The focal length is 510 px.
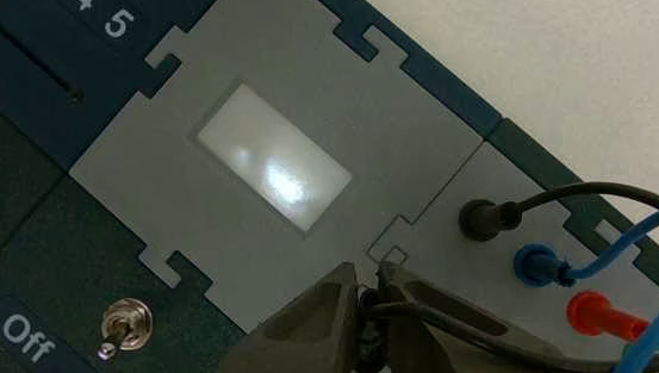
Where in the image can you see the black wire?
(601, 188)

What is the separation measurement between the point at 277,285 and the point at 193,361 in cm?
3.7

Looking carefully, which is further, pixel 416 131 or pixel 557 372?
pixel 416 131

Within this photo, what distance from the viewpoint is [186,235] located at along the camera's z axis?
168 mm

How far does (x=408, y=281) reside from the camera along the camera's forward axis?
11.9cm

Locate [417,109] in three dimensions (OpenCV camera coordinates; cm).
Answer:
(2.9, -2.5, 16.7)

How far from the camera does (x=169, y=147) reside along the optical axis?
17.0cm

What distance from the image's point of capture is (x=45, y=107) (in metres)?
0.172

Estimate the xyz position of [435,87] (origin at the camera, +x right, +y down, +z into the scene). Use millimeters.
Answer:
(35, -33, 167)

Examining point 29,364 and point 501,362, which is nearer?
point 501,362

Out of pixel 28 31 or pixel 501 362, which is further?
pixel 28 31

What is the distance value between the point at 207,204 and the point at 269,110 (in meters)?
0.037

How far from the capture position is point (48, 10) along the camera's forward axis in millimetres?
174

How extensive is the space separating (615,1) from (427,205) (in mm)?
173

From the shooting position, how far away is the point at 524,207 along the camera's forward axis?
133mm

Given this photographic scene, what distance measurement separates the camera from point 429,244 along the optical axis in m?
0.164

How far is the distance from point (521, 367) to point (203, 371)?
0.385 feet

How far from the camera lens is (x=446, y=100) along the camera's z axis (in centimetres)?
16.7
